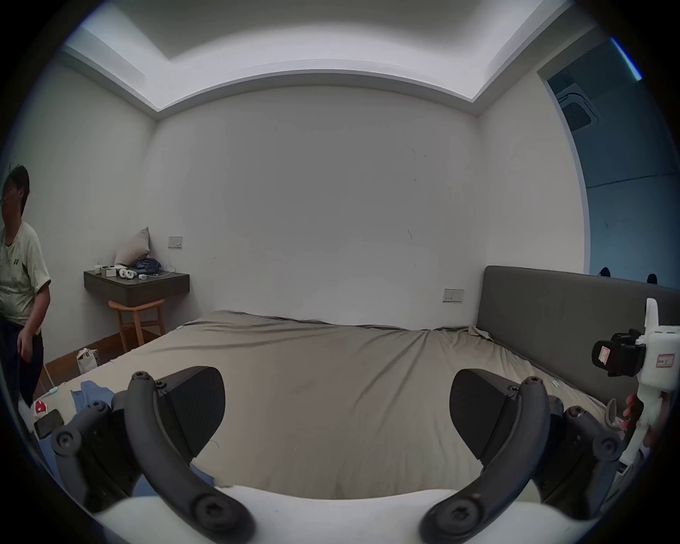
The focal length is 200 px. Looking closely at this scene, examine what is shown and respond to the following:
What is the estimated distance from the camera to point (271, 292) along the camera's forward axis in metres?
1.32

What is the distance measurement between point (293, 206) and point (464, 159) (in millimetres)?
1367

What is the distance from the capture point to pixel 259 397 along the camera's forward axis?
0.53 m

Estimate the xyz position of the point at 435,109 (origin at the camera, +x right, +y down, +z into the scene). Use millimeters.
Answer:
(791, -1350, 1184)

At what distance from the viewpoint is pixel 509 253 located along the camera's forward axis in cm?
113.3

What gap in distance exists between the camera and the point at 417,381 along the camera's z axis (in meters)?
0.69

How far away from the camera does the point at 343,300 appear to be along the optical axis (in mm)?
1320

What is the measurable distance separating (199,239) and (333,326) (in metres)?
1.19

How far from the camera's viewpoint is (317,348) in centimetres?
95.5

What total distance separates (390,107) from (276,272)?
1530 millimetres

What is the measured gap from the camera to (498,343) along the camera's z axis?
1.01 metres

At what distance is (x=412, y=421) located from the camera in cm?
47.2

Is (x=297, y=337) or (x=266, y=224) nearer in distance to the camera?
(x=297, y=337)

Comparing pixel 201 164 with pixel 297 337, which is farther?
pixel 201 164

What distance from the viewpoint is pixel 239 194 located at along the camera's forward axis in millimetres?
1256

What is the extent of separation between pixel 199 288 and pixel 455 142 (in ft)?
7.62

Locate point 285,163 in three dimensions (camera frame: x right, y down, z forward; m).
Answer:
(-0.383, -0.764, 1.237)

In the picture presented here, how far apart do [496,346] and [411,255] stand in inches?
33.09

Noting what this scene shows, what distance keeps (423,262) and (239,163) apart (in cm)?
151.0

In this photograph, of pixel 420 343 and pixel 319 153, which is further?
pixel 319 153

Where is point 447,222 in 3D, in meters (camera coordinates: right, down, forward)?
(0.762, -0.359, 1.272)
